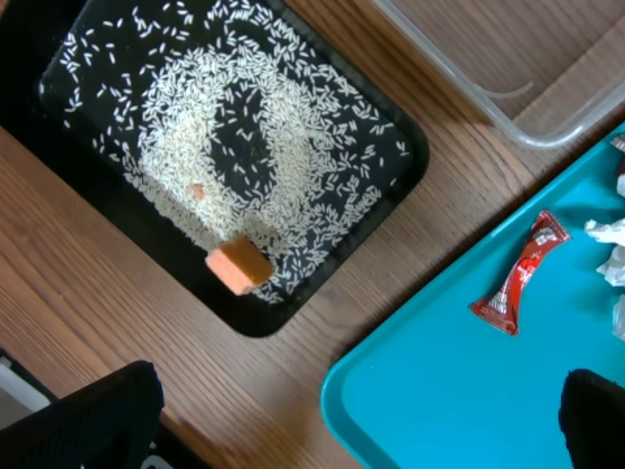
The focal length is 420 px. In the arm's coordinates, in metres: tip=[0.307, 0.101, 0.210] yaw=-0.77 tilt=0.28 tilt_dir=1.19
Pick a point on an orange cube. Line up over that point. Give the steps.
Orange cube: pixel (237, 262)
Going straight down, the gripper lands at: (393, 223)
Error right in the picture ~ -0.104 m
Error up in the picture ~ -0.024 m
Picture right, in the arm's axes = (cos(yaw), sin(yaw)) = (cos(-0.77), sin(-0.77)) = (0.718, -0.696)
Picture up, in the arm's axes = (-sin(yaw), cos(yaw)) = (0.696, 0.718)
Move = error right * picture right + error up * picture up = -0.104 * (0.718, -0.696) + (-0.024) * (0.696, 0.718) = (-0.091, 0.055) m
Target = tip + move = (0.307, 0.101) + (-0.091, 0.055) = (0.216, 0.156) m
Distance to move = sqrt((-0.091)**2 + 0.055**2) = 0.106 m
Lined up already (within 0.02 m)? 0.106 >= 0.02, so no
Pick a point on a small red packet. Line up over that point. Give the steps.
Small red packet: pixel (498, 308)
Going straight down, the gripper lands at: (393, 223)
Error right in the picture ~ 0.074 m
Error up in the picture ~ -0.052 m
Picture right, in the arm's axes = (cos(yaw), sin(yaw)) = (cos(-0.77), sin(-0.77)) = (0.718, -0.696)
Picture up, in the arm's axes = (-sin(yaw), cos(yaw)) = (0.696, 0.718)
Move = error right * picture right + error up * picture up = 0.074 * (0.718, -0.696) + (-0.052) * (0.696, 0.718) = (0.017, -0.089) m
Target = tip + move = (0.307, 0.101) + (0.017, -0.089) = (0.324, 0.012) m
Distance to move = sqrt(0.017**2 + (-0.089)**2) = 0.091 m
Lined up already (within 0.02 m)? 0.091 >= 0.02, so no
